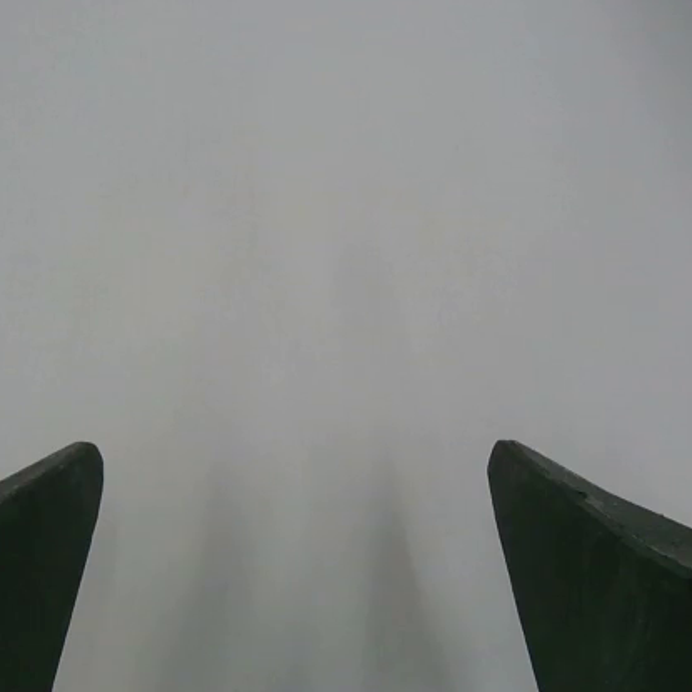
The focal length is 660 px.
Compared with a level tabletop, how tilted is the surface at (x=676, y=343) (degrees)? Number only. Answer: 0
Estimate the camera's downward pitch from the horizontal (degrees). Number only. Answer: 55
